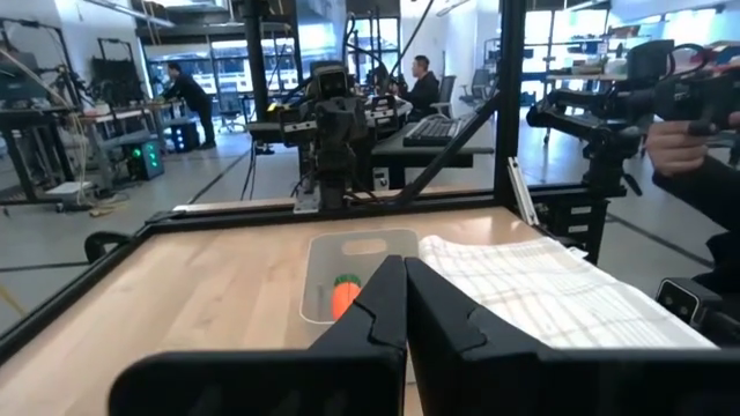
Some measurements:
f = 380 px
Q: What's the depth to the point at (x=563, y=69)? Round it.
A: 387 centimeters.
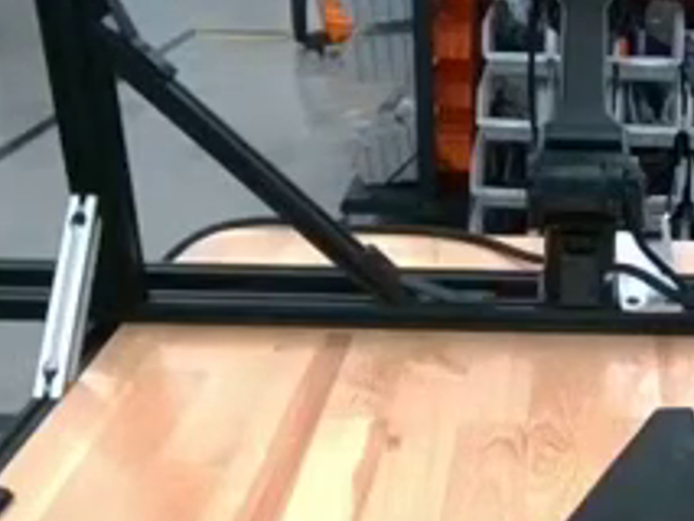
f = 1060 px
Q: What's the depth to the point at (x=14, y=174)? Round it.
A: 313 centimeters.
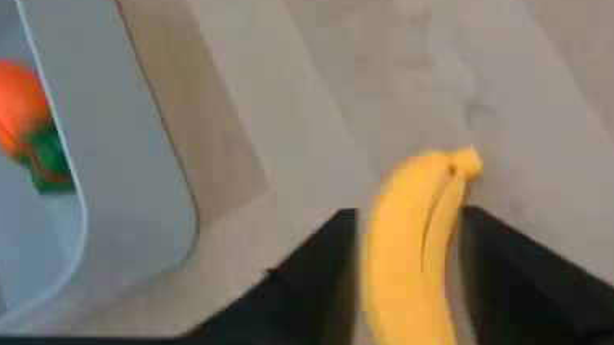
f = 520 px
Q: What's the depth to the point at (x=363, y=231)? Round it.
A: 23 centimeters.
